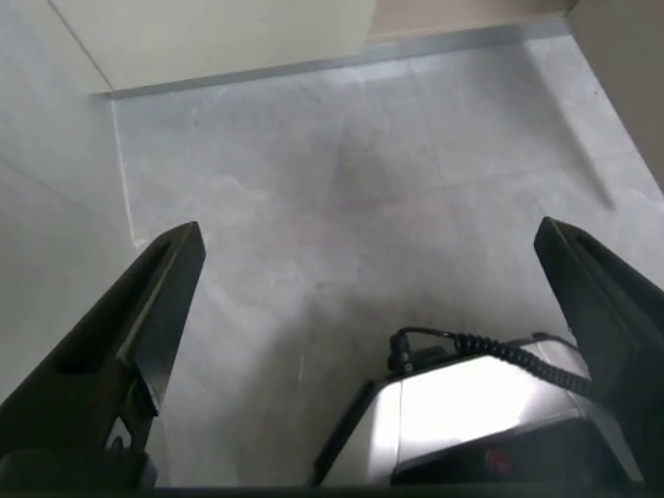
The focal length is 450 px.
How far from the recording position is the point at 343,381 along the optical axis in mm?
771

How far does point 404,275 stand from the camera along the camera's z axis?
0.819m

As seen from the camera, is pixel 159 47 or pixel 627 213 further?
pixel 627 213

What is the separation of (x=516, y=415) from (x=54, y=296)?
1.755ft

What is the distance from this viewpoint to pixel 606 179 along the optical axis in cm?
89.9

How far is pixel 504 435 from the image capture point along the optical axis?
0.522 metres

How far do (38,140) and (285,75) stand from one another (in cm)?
48.0

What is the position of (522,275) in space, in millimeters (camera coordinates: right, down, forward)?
(354, 50, 841)

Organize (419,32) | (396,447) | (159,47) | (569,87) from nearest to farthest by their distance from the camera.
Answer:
(396,447)
(159,47)
(419,32)
(569,87)

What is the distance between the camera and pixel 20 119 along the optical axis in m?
0.480

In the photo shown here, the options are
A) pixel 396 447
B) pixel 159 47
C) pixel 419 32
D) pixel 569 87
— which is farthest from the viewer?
pixel 569 87

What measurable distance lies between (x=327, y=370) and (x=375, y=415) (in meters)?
0.270

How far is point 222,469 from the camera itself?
0.731 m

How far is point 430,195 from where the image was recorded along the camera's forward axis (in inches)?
33.69

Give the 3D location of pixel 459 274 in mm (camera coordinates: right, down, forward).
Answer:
(233, 47, 830)

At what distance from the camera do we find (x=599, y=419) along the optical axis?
0.533 m

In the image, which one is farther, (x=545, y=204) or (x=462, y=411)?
(x=545, y=204)

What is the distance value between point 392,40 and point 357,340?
1.690ft

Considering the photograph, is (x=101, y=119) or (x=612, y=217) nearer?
(x=101, y=119)

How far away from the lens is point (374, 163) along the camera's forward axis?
856 millimetres

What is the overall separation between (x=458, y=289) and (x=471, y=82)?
42.2 centimetres

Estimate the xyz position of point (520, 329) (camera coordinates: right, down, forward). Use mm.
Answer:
(343, 147, 819)

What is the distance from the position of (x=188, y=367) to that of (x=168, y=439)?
116mm
